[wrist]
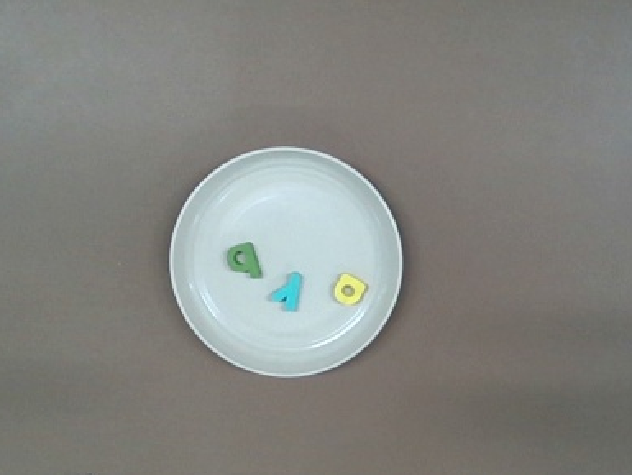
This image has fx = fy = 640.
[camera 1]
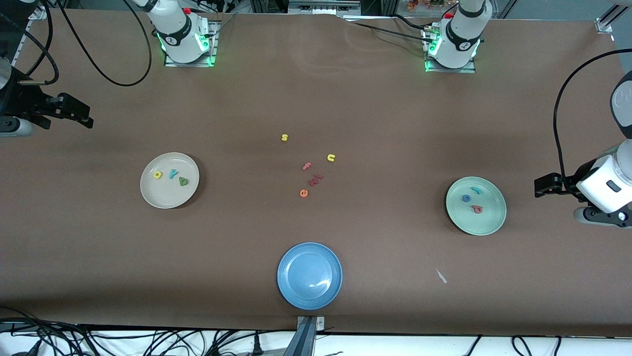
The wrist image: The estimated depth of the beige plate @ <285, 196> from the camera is 56 cm.
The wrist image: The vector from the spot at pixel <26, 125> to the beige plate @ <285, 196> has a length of 24 cm.
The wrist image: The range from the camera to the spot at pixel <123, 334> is 58 cm.
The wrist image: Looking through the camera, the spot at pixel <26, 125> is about 57 cm away.
